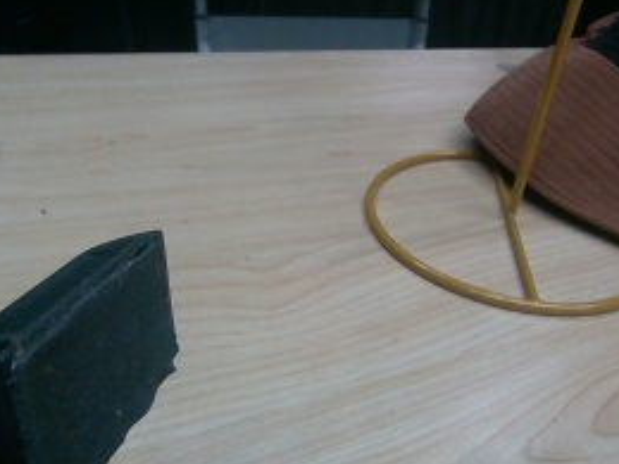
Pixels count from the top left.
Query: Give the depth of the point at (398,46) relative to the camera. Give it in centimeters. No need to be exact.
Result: Roughly 183 centimeters.
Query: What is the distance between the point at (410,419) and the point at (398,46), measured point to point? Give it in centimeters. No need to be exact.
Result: approx 184 centimeters
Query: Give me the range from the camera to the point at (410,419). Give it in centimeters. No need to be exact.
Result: 16 centimeters, roughly.
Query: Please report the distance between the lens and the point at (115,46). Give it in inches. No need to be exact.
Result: It's roughly 59 inches from the lens.
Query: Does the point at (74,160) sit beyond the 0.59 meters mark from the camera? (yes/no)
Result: No.
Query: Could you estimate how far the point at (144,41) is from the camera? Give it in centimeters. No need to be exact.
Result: 150 centimeters, roughly.
